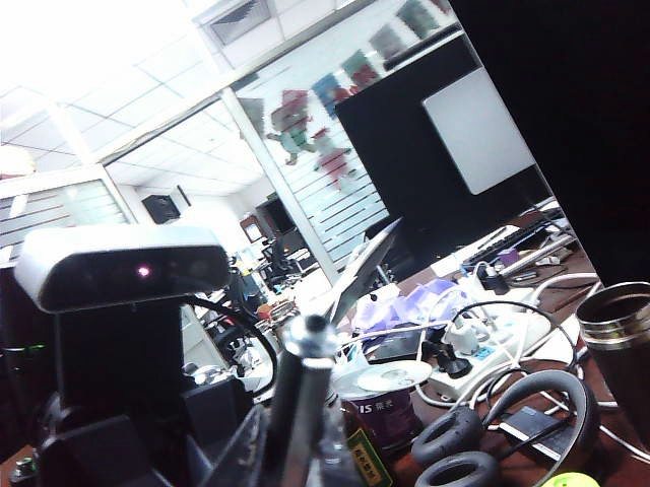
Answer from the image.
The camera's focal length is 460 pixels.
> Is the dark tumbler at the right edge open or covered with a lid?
The tumbler is open, with no lid on it.
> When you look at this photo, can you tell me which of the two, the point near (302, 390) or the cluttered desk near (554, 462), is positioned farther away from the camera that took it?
cluttered desk
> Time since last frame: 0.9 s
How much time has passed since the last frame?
0.9 s have passed since the last frame.
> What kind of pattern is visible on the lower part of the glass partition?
It has a pattern of parallel stripes.
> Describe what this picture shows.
It is a tilted view of an office with a messy desk holding headphones, cables, a power strip and a dark tumbler, with a white and black camera-like device in the left foreground and a glass partition behind.
